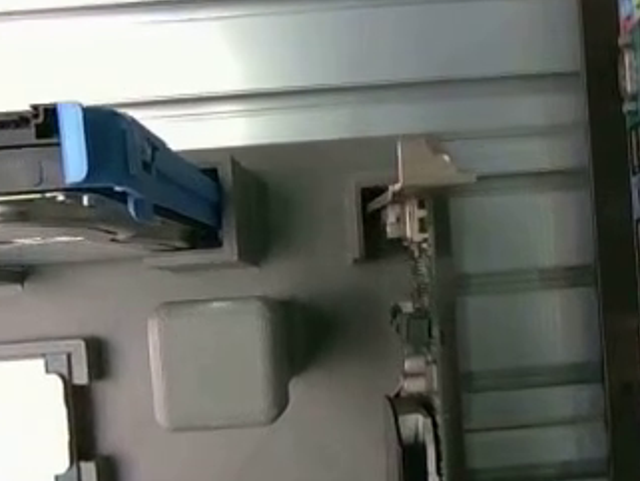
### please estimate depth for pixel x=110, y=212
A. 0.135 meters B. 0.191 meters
B

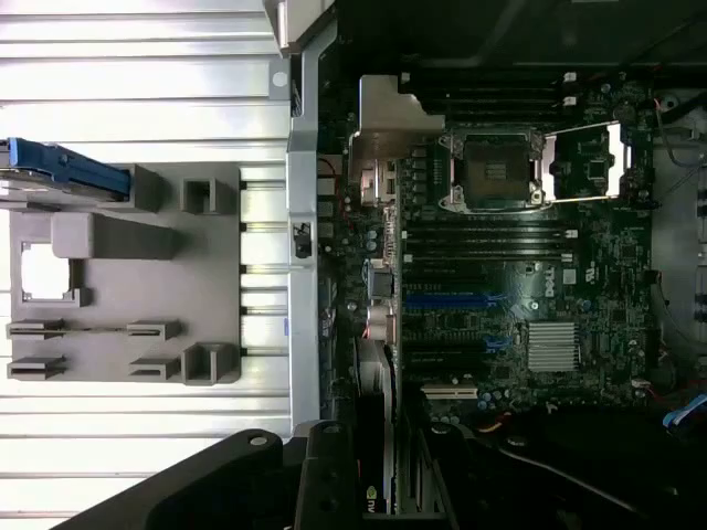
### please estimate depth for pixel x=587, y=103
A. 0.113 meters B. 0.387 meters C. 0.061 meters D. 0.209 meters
B

